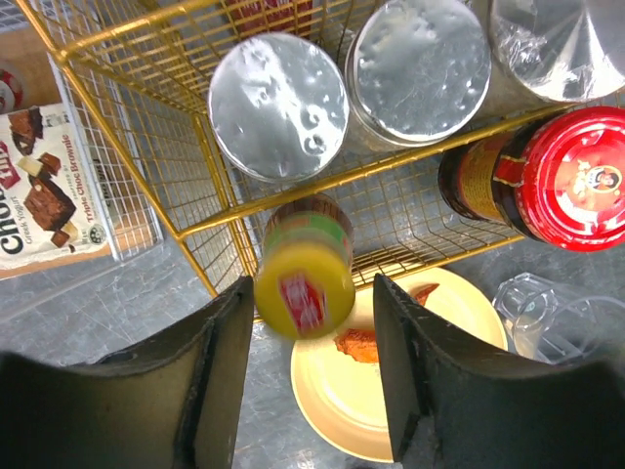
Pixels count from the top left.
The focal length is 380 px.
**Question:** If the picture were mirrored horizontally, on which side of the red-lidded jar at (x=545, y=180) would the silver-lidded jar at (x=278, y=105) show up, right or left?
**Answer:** Right

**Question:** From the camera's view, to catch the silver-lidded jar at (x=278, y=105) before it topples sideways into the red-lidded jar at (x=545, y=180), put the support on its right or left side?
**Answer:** Right

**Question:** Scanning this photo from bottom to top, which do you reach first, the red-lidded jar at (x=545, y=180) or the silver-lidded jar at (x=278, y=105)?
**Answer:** The red-lidded jar

